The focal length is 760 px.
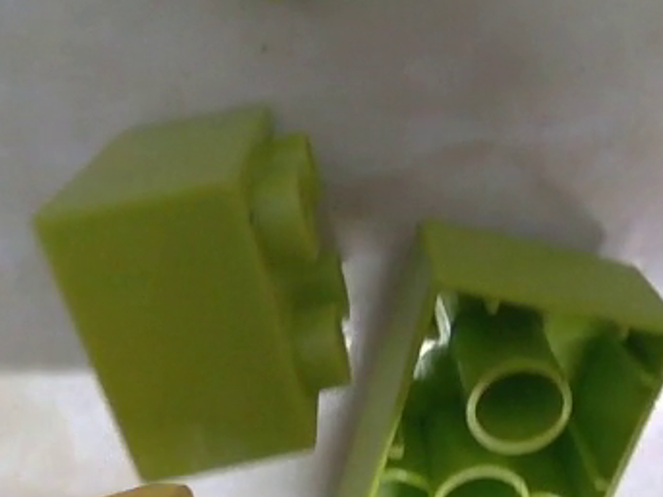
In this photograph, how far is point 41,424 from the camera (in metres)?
0.119

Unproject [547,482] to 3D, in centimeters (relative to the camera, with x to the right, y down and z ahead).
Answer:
(2.9, 3.2, 10.0)

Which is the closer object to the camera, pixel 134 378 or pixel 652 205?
pixel 134 378

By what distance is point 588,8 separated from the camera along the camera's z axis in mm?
93

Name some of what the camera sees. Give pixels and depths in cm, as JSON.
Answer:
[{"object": "lime bricks", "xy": [192, 292], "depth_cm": 7.4}]

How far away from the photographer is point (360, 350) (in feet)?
0.371

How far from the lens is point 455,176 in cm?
10.2

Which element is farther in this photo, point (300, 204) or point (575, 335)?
point (575, 335)

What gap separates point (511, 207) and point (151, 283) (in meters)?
0.052

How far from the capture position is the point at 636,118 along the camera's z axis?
0.322ft

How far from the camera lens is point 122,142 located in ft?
0.311

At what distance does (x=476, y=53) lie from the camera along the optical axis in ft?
0.313

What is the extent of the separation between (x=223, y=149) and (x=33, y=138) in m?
0.033

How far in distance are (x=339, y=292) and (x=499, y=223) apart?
27 mm

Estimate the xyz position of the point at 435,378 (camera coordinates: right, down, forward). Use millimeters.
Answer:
(15, 18, 104)

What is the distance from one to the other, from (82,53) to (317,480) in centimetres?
7.2

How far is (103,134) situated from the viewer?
10.1cm
